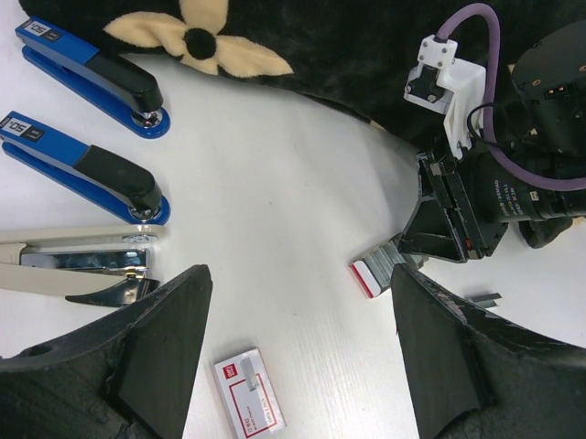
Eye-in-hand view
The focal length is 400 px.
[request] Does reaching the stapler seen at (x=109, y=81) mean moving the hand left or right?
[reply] left
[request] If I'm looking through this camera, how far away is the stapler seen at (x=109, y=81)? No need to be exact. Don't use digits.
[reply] three hundred thirty-seven millimetres
